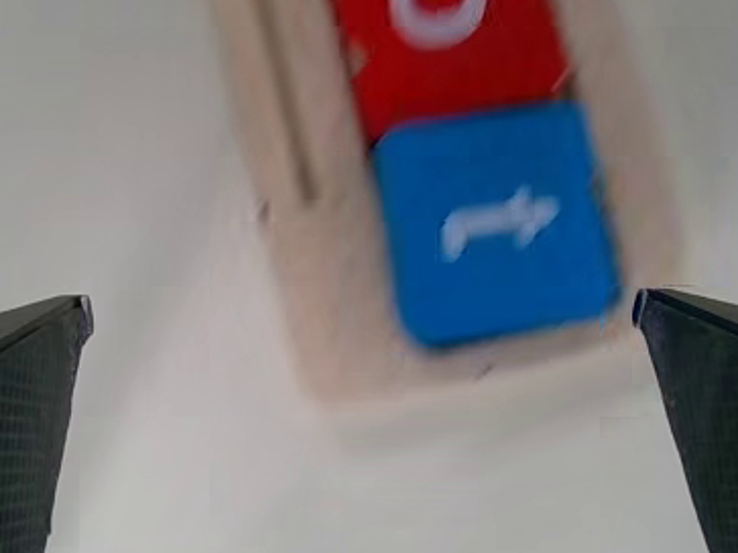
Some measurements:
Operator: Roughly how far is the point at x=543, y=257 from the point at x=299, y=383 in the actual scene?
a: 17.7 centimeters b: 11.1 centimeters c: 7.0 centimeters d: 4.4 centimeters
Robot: d
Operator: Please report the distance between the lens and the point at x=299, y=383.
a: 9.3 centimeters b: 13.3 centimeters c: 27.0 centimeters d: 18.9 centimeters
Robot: b
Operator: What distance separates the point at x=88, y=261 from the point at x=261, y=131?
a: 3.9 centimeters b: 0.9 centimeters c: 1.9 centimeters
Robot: a
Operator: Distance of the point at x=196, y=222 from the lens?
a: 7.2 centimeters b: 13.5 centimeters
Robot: b
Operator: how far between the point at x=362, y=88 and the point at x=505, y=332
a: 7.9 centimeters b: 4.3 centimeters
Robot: b
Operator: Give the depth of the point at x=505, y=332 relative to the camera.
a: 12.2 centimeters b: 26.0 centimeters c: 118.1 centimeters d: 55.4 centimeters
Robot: a
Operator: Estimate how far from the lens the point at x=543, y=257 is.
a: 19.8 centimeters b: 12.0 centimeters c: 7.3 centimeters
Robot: b
